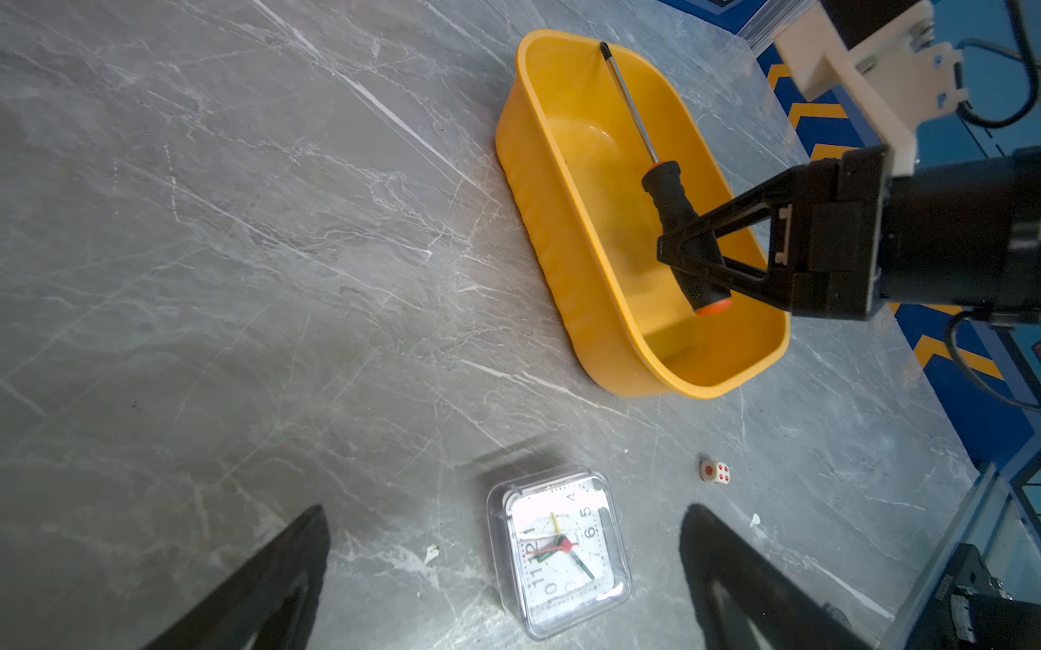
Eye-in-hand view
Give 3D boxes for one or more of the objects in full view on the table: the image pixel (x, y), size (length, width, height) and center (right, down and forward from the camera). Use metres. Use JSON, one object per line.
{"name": "square clock", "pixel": [559, 558], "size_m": [0.061, 0.058, 0.032], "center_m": [0.016, 0.101, 0.186]}

